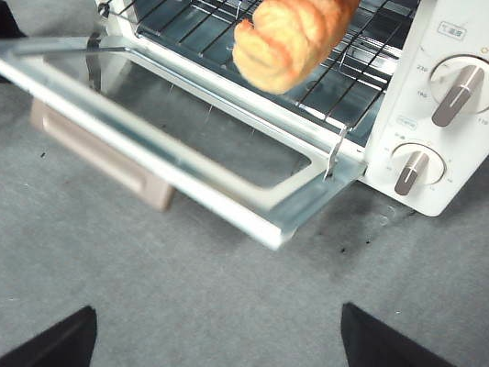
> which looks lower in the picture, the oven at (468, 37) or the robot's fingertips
In the picture, the robot's fingertips appear lower than the oven at (468, 37).
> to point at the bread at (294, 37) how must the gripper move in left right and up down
51mm right and 85mm up in the gripper's own frame.
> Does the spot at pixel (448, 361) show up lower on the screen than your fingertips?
Yes.
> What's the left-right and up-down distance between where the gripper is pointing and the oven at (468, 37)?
Translate 124mm right and 82mm up.
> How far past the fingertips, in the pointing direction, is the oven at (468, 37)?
121mm along the approach axis.
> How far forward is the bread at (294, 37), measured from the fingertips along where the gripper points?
Something like 204mm.
